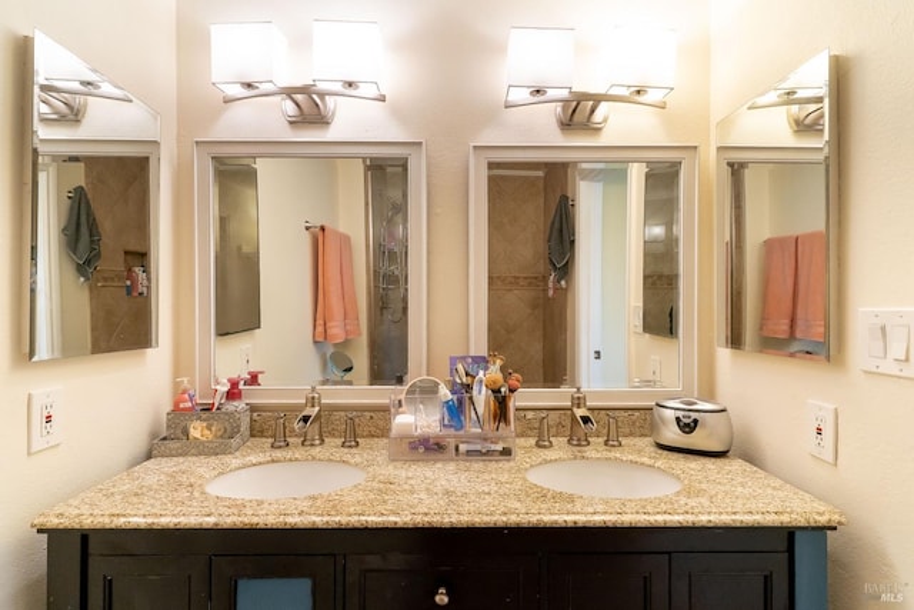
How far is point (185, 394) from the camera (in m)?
1.39
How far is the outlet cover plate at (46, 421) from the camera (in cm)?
100.9
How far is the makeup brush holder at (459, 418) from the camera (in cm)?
130.9
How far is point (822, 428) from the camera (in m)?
1.06
